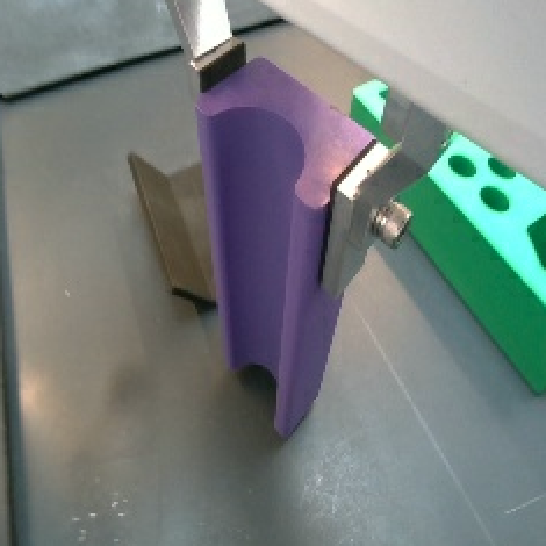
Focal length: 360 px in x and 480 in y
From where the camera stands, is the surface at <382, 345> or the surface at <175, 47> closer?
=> The surface at <382, 345>
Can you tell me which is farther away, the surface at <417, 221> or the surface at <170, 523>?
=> The surface at <417, 221>
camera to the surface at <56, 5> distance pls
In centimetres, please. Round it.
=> 40 cm
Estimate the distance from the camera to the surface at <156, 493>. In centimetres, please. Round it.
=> 22 cm
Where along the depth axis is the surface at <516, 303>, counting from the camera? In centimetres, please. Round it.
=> 25 cm
